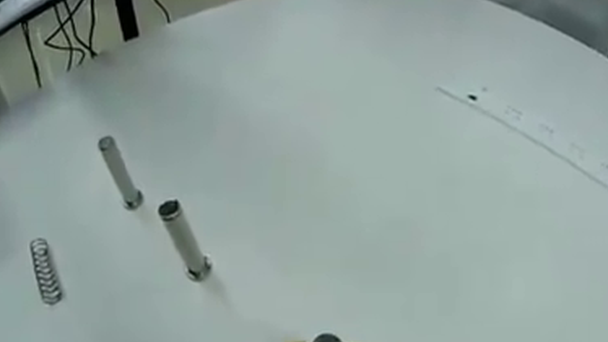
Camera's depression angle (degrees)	43
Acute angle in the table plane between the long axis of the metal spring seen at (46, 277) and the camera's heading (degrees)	40
